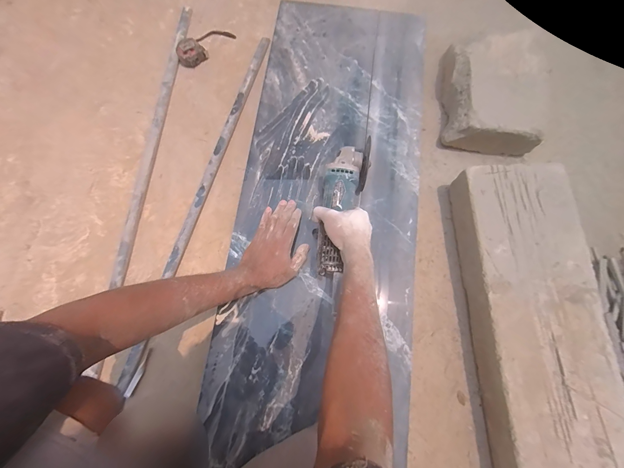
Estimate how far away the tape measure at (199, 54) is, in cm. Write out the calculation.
Endpoints: (179, 64), (228, 32)
Real size ≈ 16.3 cm
Apparent size = √((228 − 179)² + (64 − 32)²) = 59 px
Focal length ≈ 290 px
Distance = focal length × real size / apparent size = 290 × 16.3 / 59 = 80.1 cm
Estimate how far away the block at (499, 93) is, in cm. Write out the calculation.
Endpoints: (492, 34), (492, 154)
Real size ≈ 28.8 cm
Apparent size = 154 − 34 = 120 px
Distance = focal length × real size / apparent size = 290 × 28.8 / 120 = 69.6 cm
